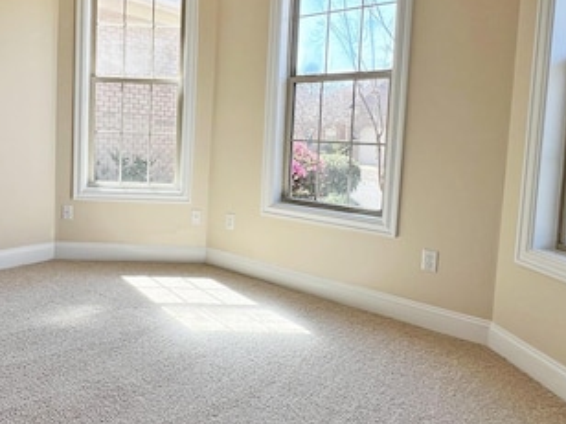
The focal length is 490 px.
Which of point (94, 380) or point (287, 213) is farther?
point (287, 213)

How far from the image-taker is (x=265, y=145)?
11.5 feet

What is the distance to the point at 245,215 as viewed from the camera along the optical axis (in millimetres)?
3695

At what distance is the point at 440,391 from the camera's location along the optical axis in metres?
2.34

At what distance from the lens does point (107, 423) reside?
1753 millimetres

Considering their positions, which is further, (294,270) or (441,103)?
(294,270)

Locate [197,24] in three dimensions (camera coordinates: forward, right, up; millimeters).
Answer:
(3565, -652, 1429)

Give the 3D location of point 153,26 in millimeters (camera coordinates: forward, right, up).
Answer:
(3602, -1011, 1455)

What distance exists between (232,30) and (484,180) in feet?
6.40

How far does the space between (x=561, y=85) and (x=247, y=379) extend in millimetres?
1913

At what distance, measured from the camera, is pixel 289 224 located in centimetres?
350

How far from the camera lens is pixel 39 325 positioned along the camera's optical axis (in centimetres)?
247

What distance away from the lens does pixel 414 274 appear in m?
3.07

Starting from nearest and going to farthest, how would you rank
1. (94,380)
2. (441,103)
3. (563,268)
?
(94,380) → (563,268) → (441,103)

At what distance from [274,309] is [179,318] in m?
0.60

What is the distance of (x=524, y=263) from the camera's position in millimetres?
2637

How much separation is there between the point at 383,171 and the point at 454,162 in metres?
0.43

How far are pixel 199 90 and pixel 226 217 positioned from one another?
100 centimetres

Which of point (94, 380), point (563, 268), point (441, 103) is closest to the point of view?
point (94, 380)

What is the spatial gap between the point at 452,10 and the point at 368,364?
187 centimetres

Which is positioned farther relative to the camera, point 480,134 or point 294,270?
point 294,270

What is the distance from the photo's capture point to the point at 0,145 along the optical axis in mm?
3171

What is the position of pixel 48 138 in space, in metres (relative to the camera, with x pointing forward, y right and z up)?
(3.47, -1.80, 0.56)
